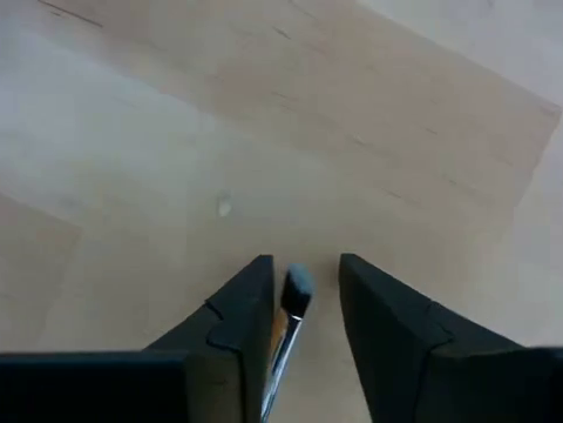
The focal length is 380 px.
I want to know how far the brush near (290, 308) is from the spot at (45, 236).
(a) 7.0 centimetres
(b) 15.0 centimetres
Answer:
a
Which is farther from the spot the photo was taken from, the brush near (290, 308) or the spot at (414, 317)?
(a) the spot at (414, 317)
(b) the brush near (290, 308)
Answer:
b
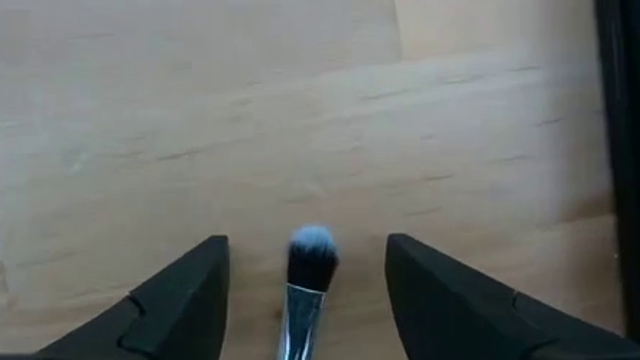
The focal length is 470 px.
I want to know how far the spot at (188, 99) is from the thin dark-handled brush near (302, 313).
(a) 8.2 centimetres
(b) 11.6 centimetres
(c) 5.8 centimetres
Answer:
c
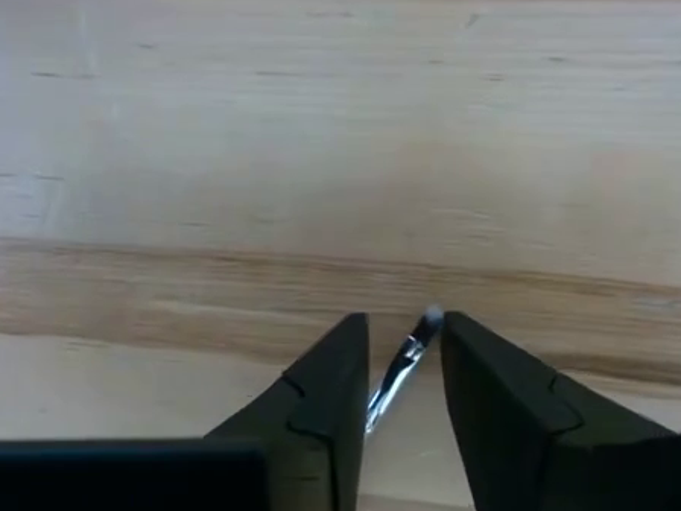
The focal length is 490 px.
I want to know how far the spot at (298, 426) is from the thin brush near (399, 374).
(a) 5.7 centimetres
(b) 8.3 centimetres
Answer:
a
